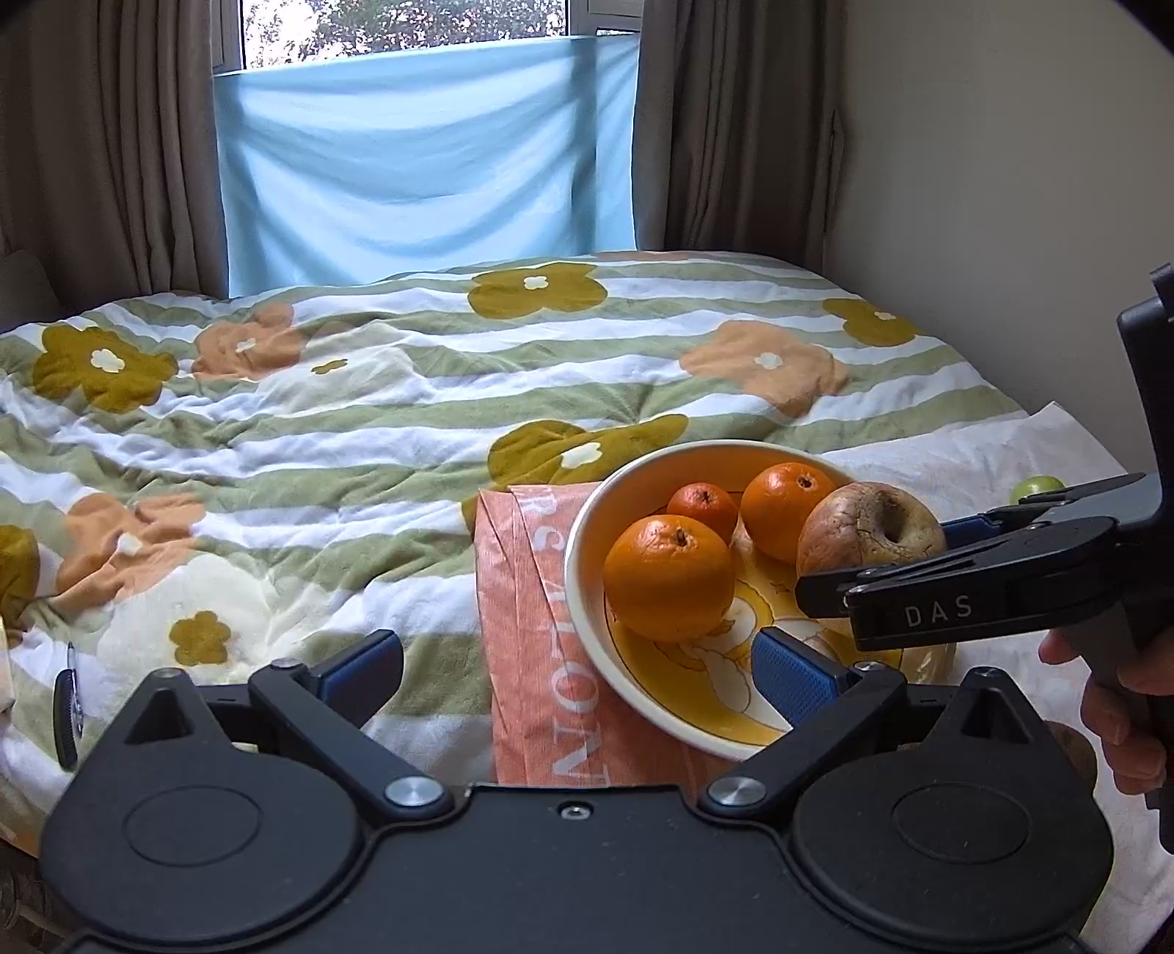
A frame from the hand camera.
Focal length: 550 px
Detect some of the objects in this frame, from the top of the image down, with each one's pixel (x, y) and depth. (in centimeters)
brown curtain: [737, 140]; 117.2 cm
blue curtain: [368, 168]; 112.6 cm
green lime: [1042, 483]; 28.0 cm
floral striped bedspread: [218, 491]; 63.1 cm
orange fruit: [707, 503]; 27.8 cm
orange fruit: [775, 507]; 26.5 cm
orange fruit: [668, 577]; 22.5 cm
yellow bowl: [702, 693]; 23.1 cm
pink cloth bag: [557, 721]; 21.6 cm

